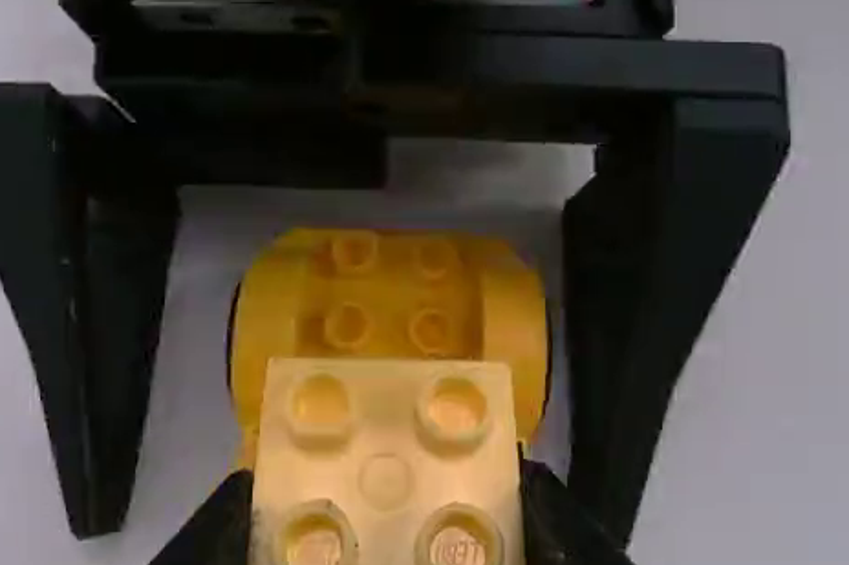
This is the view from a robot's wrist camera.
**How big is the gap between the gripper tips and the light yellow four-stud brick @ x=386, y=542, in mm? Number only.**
12

